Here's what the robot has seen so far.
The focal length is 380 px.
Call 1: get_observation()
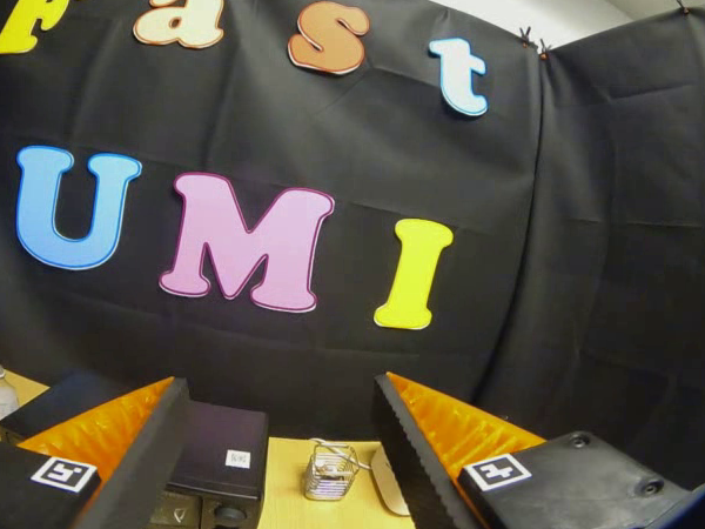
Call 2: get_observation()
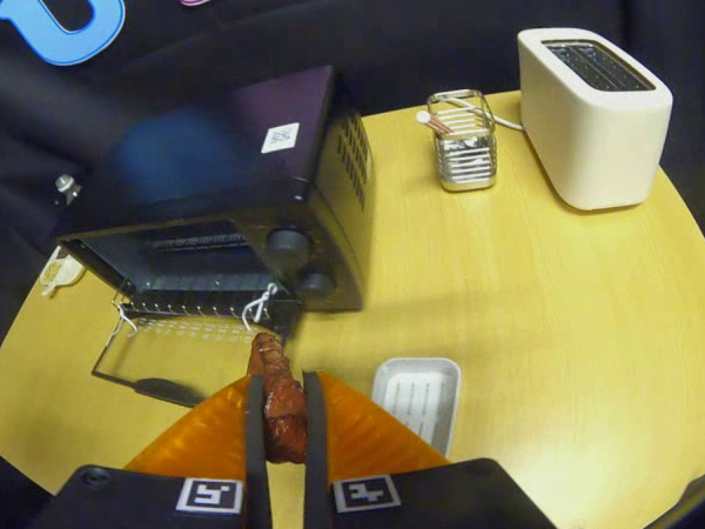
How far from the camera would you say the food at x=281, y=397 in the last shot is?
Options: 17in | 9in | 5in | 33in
5in
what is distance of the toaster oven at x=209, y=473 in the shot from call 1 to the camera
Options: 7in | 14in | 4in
14in
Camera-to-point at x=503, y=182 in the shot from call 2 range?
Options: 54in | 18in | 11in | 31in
18in
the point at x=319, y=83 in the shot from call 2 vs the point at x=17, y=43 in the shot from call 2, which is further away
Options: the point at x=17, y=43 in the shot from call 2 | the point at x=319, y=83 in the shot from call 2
the point at x=17, y=43 in the shot from call 2
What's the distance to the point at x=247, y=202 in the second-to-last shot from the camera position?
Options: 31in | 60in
31in
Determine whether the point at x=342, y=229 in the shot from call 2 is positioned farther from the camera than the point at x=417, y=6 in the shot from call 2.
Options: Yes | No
No
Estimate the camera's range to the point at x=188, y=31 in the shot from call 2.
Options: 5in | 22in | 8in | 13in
22in
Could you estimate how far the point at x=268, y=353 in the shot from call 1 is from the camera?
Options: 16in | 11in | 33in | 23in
33in
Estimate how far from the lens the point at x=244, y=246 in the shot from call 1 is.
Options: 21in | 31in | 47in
31in
